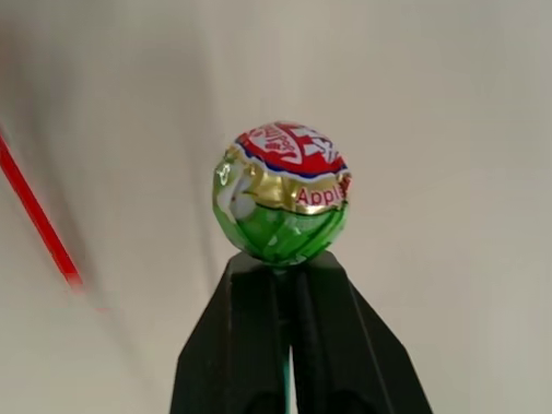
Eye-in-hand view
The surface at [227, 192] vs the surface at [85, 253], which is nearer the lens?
the surface at [227, 192]
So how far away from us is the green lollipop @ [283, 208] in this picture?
7.5 cm
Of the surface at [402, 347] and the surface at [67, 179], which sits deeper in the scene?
the surface at [67, 179]
